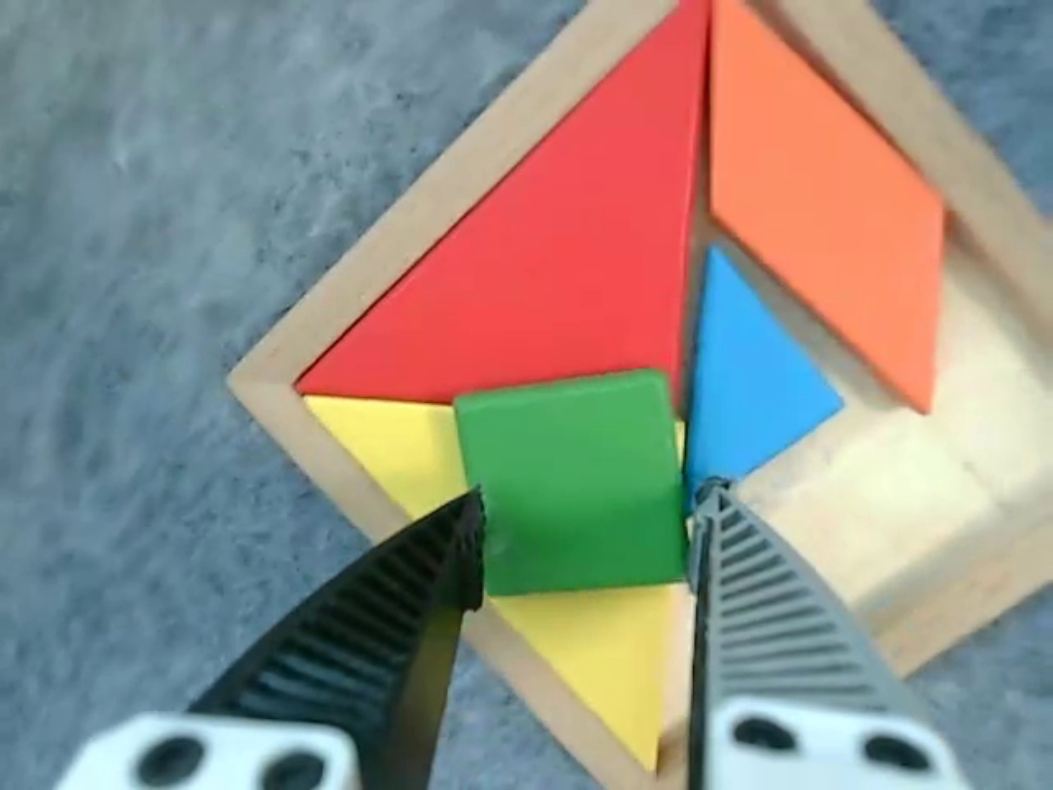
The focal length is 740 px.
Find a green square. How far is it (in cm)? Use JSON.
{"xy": [571, 460], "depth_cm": 11.9}
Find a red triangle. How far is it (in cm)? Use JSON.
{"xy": [556, 280], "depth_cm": 12.1}
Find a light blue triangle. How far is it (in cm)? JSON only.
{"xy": [762, 395], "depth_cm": 12.1}
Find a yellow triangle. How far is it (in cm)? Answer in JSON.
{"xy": [601, 637], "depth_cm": 13.4}
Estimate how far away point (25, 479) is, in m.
0.154
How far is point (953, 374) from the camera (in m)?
0.123
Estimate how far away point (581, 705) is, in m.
0.138
